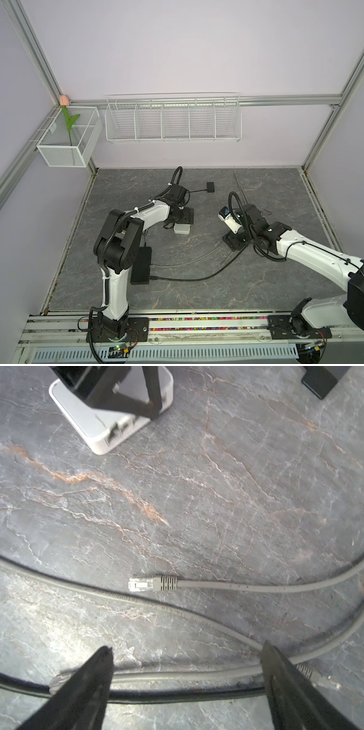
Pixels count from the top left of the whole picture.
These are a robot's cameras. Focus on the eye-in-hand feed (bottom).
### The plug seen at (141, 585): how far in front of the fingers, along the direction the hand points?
About 8.6 cm along the axis.

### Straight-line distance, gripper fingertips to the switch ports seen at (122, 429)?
Roughly 19.1 cm.

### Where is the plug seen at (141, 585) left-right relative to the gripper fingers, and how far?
Approximately 3.8 cm to the left.

